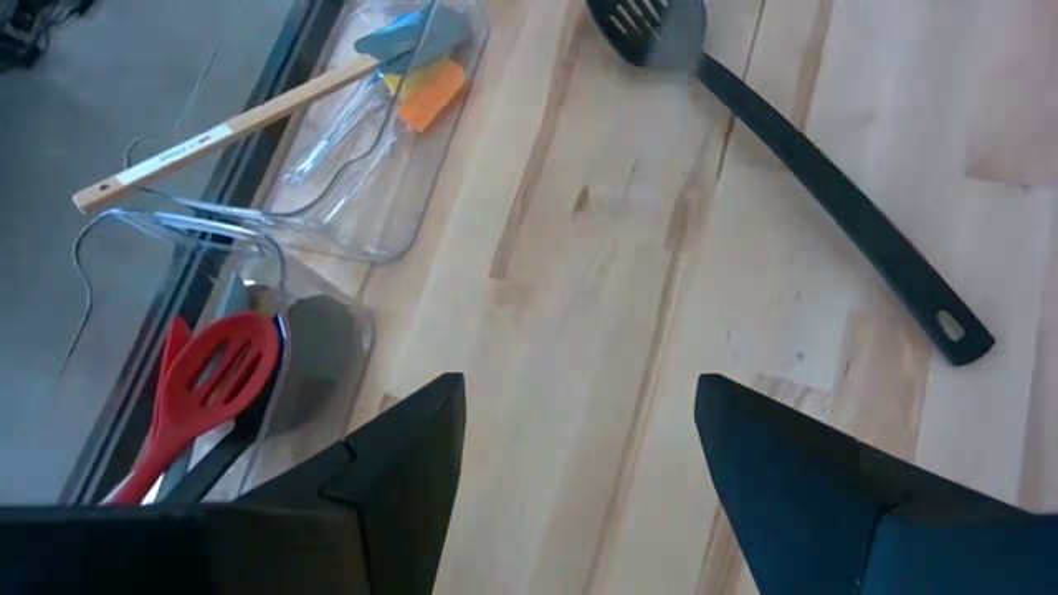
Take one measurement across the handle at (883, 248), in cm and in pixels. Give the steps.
Real span ≈ 22.9 cm
Opposite edges: (715, 59), (980, 357)
Span in pixels = sqrt((980 - 715)^2 + (357 - 59)^2) = 399 px
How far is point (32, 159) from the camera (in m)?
2.008
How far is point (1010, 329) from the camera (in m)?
0.276
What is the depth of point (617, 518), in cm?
30.1
